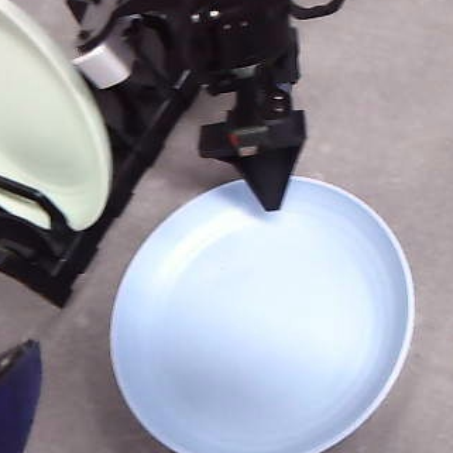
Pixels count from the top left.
How much does the wrist need to advance for the fingertips to be even with the plate at (263, 325)? (Unit: cm) Leave out the unit.

26.5

how much to nudge the hand left or right for the plate at (263, 325)
(Unit: cm) Leave out the unit. Count left as positive.

-0.6

